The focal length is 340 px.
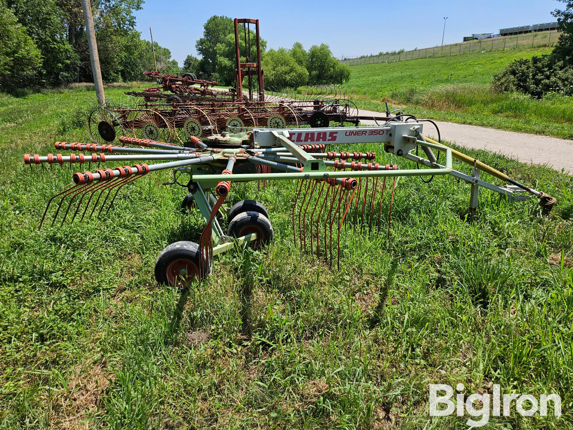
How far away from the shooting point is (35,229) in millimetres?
4152

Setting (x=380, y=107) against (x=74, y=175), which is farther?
(x=380, y=107)

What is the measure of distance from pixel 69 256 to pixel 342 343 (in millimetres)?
3025

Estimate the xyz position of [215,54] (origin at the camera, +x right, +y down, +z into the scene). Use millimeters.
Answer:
(-13062, -29701, 62750)

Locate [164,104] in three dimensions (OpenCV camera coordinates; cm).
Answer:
(-313, -283, 868)

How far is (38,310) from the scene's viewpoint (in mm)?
2938

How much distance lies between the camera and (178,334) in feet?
8.72

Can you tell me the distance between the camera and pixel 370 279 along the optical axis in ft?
11.1

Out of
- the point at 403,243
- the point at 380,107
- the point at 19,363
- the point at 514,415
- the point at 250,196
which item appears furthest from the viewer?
the point at 380,107

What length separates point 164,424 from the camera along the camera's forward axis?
206 centimetres

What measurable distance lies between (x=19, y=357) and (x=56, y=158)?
1491 millimetres

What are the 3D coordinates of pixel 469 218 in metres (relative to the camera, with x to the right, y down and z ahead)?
(2.38, 0.04, 4.42)

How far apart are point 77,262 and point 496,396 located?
3.89 meters

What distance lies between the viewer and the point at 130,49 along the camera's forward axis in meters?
38.4

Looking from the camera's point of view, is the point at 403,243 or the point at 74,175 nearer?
the point at 74,175

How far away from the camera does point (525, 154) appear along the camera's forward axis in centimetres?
776

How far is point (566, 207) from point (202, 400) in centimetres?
500

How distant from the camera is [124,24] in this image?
3584cm

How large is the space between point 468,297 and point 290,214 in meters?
2.51

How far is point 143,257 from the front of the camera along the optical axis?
148 inches

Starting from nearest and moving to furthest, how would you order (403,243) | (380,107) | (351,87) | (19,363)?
(19,363)
(403,243)
(380,107)
(351,87)

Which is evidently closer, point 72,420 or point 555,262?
point 72,420

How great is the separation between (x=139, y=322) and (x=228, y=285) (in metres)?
0.81
